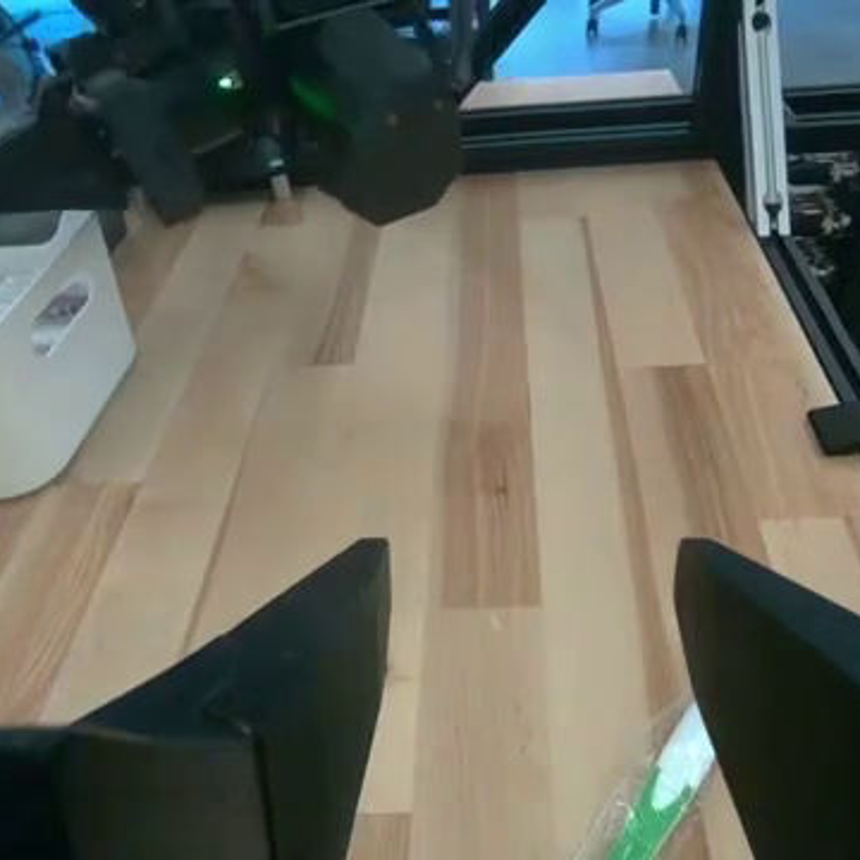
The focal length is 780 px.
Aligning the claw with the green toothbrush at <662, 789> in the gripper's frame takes 4.6 centimeters to the right and 12.5 centimeters down.
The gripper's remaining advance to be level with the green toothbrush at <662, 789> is 8.7 centimeters.
